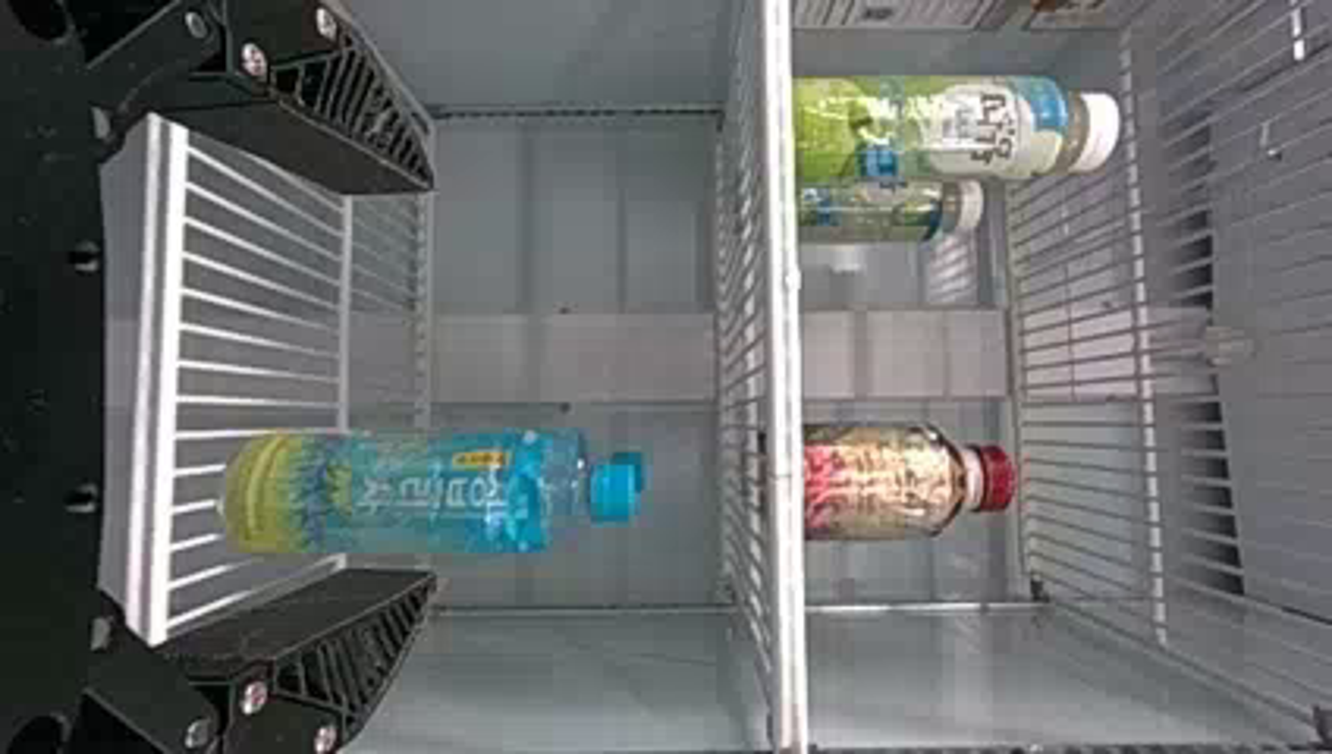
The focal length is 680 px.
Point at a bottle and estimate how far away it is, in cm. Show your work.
Pixel: (325, 494)
Edges: (224, 491), (639, 491)
Apparent span = 639 - 224 = 415 px
True span ≈ 20.9 cm
Depth = focal length × true span / apparent span = 680 × 20.9 / 415 = 34.2 cm
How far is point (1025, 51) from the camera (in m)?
0.54
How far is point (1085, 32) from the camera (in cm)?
51.4
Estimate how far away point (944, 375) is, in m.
0.65
